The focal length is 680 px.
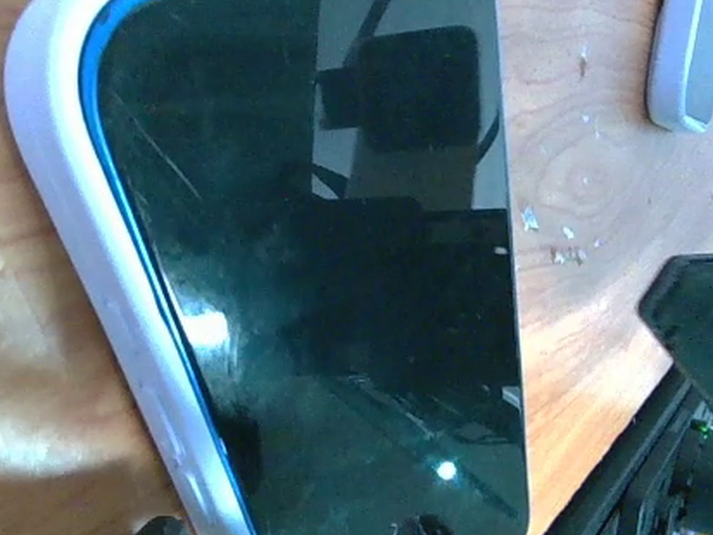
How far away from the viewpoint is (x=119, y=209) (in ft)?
0.224

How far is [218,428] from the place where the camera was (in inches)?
3.33

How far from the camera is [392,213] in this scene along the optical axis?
109mm

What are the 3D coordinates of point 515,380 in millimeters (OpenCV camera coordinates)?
(38, 27, 165)

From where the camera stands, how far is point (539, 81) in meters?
0.186

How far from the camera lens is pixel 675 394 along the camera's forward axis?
41.0 cm

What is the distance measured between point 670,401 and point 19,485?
1.299 ft

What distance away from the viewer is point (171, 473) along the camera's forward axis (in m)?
0.090

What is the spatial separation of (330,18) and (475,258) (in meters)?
0.062

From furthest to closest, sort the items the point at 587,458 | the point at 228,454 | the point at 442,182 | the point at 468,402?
the point at 587,458 → the point at 468,402 → the point at 442,182 → the point at 228,454

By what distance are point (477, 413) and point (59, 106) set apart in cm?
11.3

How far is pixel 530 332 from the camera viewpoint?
0.689 feet

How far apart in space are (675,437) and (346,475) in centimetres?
33.7

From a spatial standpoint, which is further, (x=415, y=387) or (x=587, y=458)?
(x=587, y=458)

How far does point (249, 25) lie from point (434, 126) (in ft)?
0.147

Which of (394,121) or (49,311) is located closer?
(49,311)

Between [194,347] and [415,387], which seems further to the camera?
[415,387]

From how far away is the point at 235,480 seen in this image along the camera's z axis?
0.291ft

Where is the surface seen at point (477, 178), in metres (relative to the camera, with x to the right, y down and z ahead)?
(0.022, -0.017, 0.131)

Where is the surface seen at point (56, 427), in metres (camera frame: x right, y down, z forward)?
(-0.037, 0.020, 0.079)

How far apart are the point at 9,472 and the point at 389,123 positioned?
7.1 cm

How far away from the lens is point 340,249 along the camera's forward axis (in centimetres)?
10.0

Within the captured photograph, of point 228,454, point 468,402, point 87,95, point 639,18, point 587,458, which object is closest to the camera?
point 87,95
